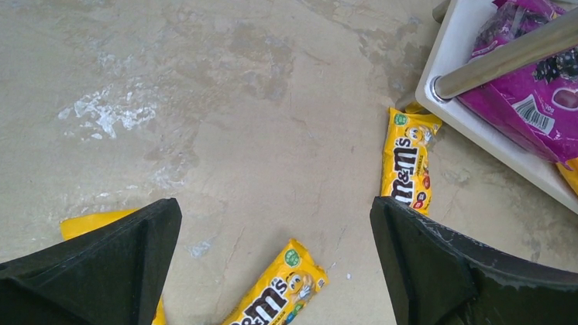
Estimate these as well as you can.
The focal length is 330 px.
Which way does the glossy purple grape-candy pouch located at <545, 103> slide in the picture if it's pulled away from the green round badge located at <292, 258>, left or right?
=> right
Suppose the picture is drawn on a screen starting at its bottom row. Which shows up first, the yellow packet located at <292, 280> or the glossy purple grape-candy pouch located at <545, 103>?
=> the yellow packet
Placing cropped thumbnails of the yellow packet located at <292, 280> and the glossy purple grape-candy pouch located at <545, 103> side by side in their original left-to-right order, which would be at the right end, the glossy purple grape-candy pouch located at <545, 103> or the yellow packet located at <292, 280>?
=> the glossy purple grape-candy pouch
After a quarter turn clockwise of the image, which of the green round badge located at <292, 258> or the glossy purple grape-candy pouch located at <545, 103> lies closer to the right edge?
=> the glossy purple grape-candy pouch
